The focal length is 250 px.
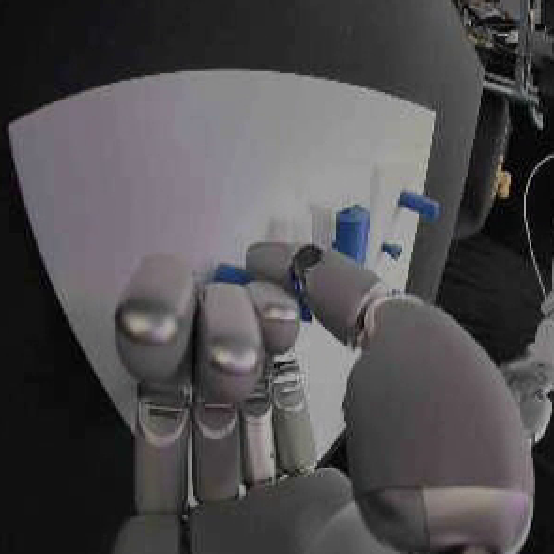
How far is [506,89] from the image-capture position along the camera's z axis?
703mm

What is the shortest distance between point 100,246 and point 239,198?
68mm

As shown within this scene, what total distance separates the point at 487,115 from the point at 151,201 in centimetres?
152.1

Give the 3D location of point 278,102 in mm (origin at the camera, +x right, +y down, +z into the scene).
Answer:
(-1, -74, 125)

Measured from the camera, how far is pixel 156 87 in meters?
0.09

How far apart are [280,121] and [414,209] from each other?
6.84 inches

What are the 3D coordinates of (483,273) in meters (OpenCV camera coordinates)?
(1.711, -0.087, 1.671)

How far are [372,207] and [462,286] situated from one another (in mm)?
1825

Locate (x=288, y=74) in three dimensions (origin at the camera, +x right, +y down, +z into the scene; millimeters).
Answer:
(3, -88, 123)

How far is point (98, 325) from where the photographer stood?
95 millimetres

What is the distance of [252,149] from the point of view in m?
0.12

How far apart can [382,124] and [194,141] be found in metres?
0.16

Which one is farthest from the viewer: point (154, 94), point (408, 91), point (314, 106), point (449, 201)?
point (449, 201)

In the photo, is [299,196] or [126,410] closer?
[126,410]

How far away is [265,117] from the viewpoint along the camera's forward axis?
0.404 ft

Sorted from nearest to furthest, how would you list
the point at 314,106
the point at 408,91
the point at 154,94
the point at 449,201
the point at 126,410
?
1. the point at 154,94
2. the point at 126,410
3. the point at 314,106
4. the point at 408,91
5. the point at 449,201

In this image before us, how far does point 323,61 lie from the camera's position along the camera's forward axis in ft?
0.45

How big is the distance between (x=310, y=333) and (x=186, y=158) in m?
0.15

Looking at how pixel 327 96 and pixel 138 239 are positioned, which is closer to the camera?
pixel 138 239

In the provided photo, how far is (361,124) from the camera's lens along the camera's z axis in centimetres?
17.5

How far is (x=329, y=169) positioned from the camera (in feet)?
0.55

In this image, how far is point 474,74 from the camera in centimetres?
36.6
